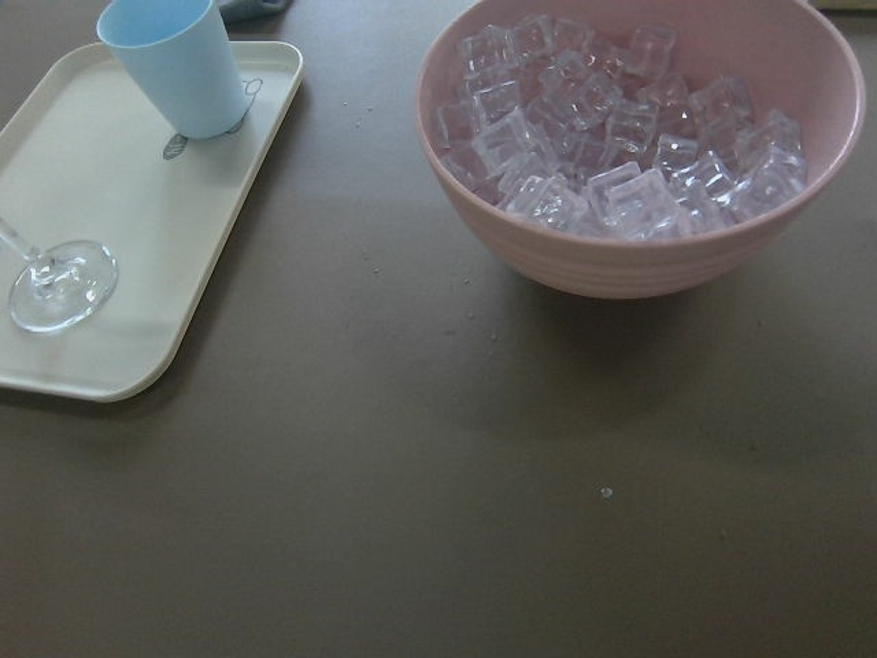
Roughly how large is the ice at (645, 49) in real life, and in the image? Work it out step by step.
Actual span ≈ 2.1 cm
Edges: (629, 46), (671, 56)
Span in pixels = √((671 - 629)² + (56 - 46)²) = 43 px
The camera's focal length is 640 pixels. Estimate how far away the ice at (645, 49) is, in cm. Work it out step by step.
Distance from the camera = focal length · actual span / span in pixels = 640 · 2.1 / 43 = 31.3 cm
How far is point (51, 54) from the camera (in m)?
0.527
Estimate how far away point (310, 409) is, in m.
0.317
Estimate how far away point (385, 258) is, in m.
0.364
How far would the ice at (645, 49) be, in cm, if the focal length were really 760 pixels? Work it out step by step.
Distance from the camera = focal length · actual span / span in pixels = 760 · 2.1 / 43 = 37.1 cm
